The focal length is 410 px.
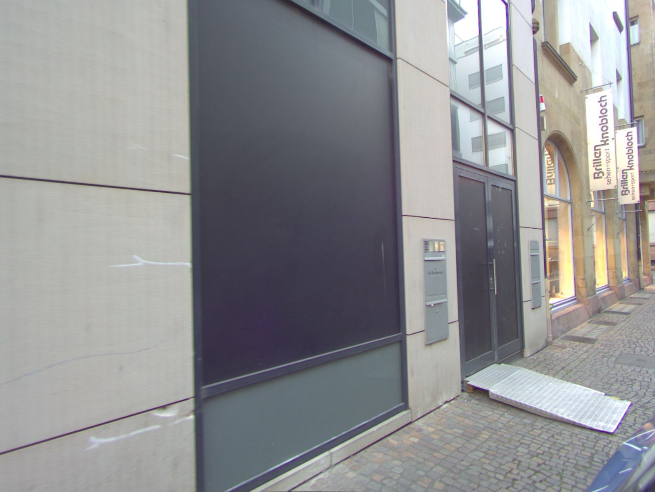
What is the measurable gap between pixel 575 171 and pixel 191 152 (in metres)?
9.54

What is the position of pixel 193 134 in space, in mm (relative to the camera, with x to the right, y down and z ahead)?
(-707, -563, 2102)

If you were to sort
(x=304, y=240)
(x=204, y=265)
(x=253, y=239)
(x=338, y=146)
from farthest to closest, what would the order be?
(x=338, y=146) → (x=304, y=240) → (x=253, y=239) → (x=204, y=265)

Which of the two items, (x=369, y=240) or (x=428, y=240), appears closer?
(x=369, y=240)

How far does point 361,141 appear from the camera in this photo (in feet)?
10.5

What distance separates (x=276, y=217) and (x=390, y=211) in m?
1.26

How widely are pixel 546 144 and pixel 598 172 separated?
8.31ft

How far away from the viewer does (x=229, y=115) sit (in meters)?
2.29

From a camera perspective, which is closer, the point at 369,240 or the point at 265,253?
the point at 265,253

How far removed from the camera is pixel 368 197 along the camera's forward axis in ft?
10.7

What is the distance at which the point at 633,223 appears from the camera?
1504cm

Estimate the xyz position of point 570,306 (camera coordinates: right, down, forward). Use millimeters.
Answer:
(4908, 1166, 8503)

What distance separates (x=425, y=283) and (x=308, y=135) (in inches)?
70.1

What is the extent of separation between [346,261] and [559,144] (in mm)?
7583

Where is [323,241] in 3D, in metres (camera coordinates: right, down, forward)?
(-0.03, -0.03, 2.84)

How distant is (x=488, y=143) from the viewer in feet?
16.8

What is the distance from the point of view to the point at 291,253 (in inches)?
103

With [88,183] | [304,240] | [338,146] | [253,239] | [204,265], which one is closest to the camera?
[88,183]

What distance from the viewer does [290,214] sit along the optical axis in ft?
8.63

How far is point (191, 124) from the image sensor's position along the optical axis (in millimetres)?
2089

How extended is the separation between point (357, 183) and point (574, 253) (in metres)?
8.12

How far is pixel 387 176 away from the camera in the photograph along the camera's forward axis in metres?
3.51

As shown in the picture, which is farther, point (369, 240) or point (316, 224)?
point (369, 240)
